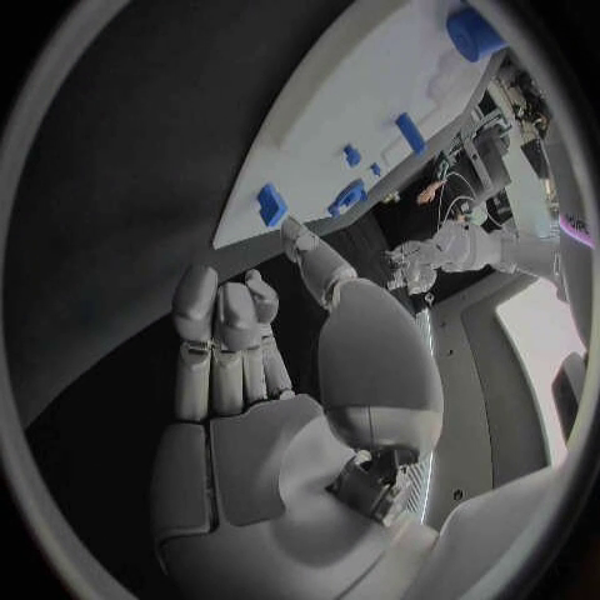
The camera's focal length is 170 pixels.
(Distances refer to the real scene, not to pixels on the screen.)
the spot at x=241, y=164 / the spot at x=419, y=138 distance: 16.5 centimetres
greater camera distance (the spot at x=419, y=138, the spot at x=234, y=266): The spot at x=234, y=266
distance camera to the spot at x=349, y=238: 166.5 centimetres
the spot at x=234, y=266–the spot at x=178, y=170 distance: 20.8 centimetres
depth order the spot at x=178, y=170 vs the spot at x=194, y=256 - farther: The spot at x=194, y=256
the spot at x=296, y=289 depth (from camera): 79.3 centimetres
true distance the spot at x=296, y=289 to the spot at x=194, y=256: 64.2 centimetres
